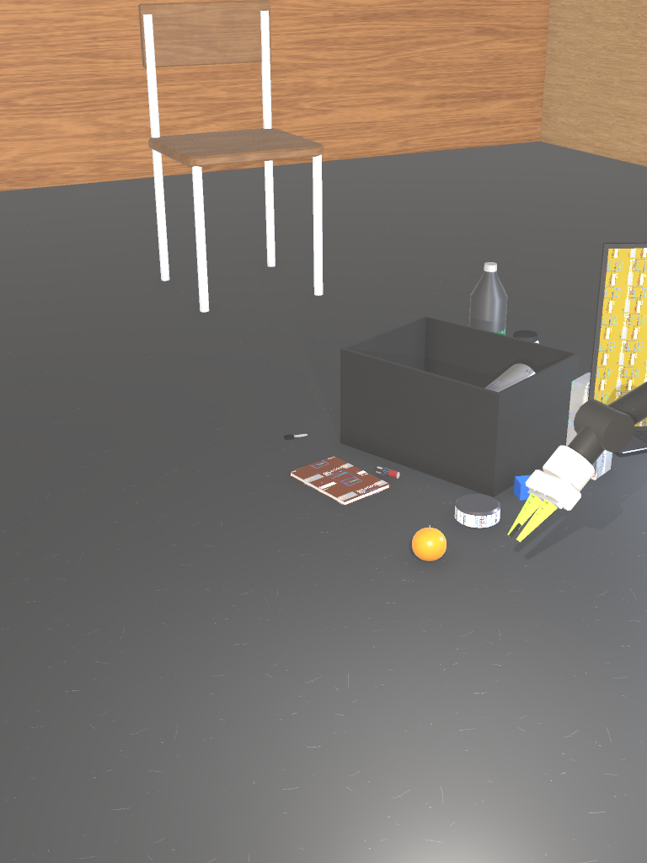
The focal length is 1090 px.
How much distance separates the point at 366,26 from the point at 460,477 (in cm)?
386.3

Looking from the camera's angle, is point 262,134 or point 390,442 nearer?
point 390,442

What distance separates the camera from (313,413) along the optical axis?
100.67 inches

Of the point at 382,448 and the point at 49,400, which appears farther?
the point at 49,400

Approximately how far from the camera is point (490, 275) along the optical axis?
2.58 meters

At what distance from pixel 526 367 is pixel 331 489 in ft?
1.57

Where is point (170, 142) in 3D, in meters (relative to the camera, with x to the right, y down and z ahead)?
(-0.465, -0.877, 3.317)

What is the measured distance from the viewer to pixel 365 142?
5.66m

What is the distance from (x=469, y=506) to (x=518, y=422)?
221mm

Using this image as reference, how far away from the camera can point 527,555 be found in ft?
6.40

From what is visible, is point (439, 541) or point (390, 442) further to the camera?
point (390, 442)

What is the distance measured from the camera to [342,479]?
2214 millimetres

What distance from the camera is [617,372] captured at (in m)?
2.09

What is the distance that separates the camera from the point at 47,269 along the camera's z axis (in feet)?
12.26

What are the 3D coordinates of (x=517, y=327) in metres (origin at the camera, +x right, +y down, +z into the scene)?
(0.556, -0.298, 3.125)

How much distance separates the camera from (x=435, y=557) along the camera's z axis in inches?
75.32

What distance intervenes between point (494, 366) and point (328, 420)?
401mm
